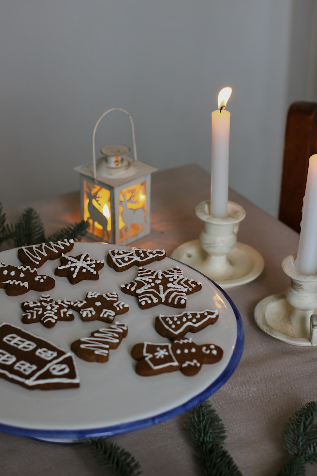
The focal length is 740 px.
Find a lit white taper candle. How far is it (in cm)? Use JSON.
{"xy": [220, 156], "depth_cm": 92.4}
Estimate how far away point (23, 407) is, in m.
0.67
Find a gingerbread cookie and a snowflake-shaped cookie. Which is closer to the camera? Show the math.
Gingerbread cookie: pixel (174, 357), depth ≈ 71.5 cm
Snowflake-shaped cookie: pixel (161, 288), depth ≈ 80.0 cm
Depths: 71.5 < 80.0
Answer: gingerbread cookie
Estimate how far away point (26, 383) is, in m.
0.68
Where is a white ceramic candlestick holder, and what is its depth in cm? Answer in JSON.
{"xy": [221, 249], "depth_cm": 95.9}
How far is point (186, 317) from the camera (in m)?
0.76
